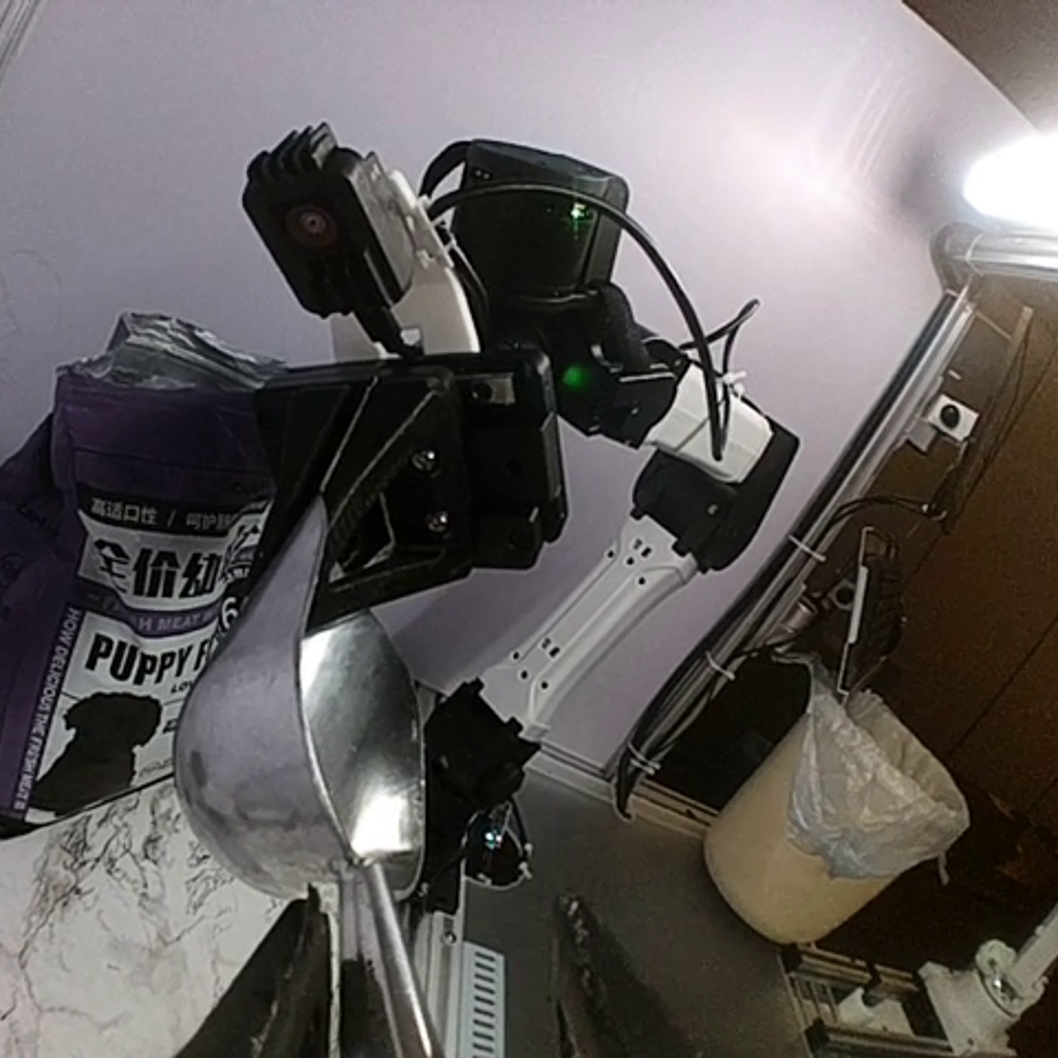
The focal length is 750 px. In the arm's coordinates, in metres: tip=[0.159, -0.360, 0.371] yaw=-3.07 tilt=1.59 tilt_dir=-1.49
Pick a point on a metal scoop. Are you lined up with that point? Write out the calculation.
Metal scoop: pixel (298, 750)
Spot straight below the gripper: below the picture
Gap right in the picture ≈ -0.020 m
Gap up in the picture ≈ 0.053 m
Picture right, in the arm's axes = (cos(yaw), sin(yaw)) = (cos(-3.07), sin(-3.07)) = (-0.997, -0.072)
Picture up, in the arm's axes = (-sin(yaw), cos(yaw)) = (0.072, -0.997)
Move = gap right × picture right + gap up × picture up = -0.020 × (-0.997, -0.072) + 0.053 × (0.072, -0.997) = (0.024, -0.051) m
Goal = tip + move = (0.159, -0.360) + (0.024, -0.051) = (0.183, -0.411) m
Length of the move = √(0.024² + (-0.051)²) = 0.056 m
Lined up (within 0.02 m)? 0.056 ≥ 0.02, so no
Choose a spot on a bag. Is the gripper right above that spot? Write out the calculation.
Bag: pixel (113, 534)
Spot straight below the gripper: below the picture
Gap right in the picture ≈ -0.125 m
Gap up in the picture ≈ 0.275 m
Picture right, in the arm's axes = (cos(yaw), sin(yaw)) = (cos(-3.07), sin(-3.07)) = (-0.997, -0.072)
Picture up, in the arm's axes = (-sin(yaw), cos(yaw)) = (0.072, -0.997)
Move = gap right × picture right + gap up × picture up = -0.125 × (-0.997, -0.072) + 0.275 × (0.072, -0.997) = (0.144, -0.265) m
Goal = tip + move = (0.159, -0.360) + (0.144, -0.265) = (0.303, -0.625) m
Length of the move = √(0.144² + (-0.265)²) = 0.302 m
Lined up (within 0.02 m)? 0.302 ≥ 0.02, so no
